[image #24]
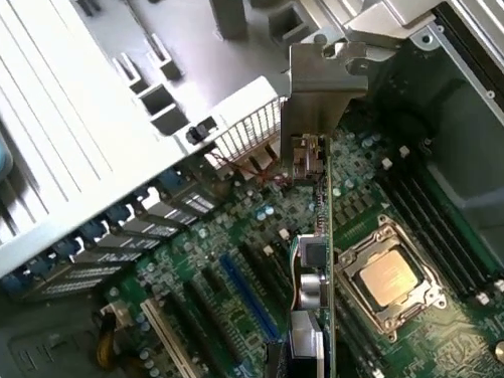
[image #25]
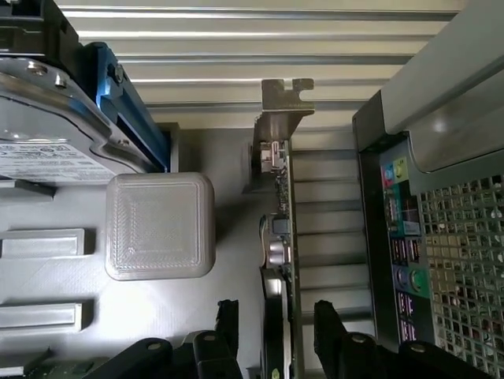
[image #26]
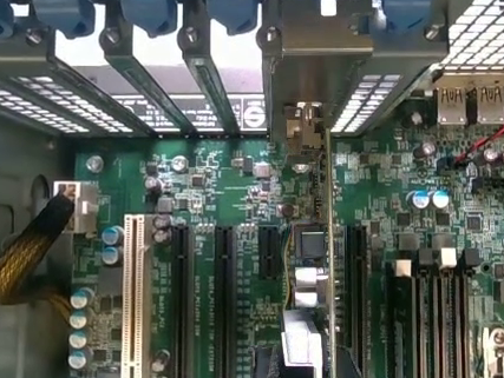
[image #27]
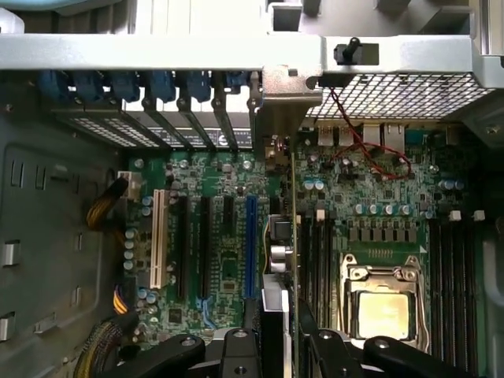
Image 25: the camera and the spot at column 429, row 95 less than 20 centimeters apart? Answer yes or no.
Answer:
Yes.
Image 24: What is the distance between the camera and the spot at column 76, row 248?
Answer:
26.6 centimeters.
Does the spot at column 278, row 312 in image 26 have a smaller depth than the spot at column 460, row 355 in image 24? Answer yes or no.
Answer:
Yes.
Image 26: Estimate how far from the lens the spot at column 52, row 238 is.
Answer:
16.7 centimeters.
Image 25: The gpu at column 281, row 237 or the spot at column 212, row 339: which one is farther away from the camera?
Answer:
The gpu at column 281, row 237.
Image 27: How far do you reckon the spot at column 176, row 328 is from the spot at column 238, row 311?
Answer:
5.7 centimeters.
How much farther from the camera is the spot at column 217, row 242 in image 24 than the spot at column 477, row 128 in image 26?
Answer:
15.6 centimeters.
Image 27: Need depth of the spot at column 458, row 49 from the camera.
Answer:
13.3 centimeters.
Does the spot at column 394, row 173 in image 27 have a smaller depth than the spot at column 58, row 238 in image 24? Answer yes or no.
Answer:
No.
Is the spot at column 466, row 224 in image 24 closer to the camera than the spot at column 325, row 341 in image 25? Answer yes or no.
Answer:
No.
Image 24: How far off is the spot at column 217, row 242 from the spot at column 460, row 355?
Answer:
24.4 centimeters.
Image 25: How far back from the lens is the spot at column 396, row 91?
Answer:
17.4 centimeters.
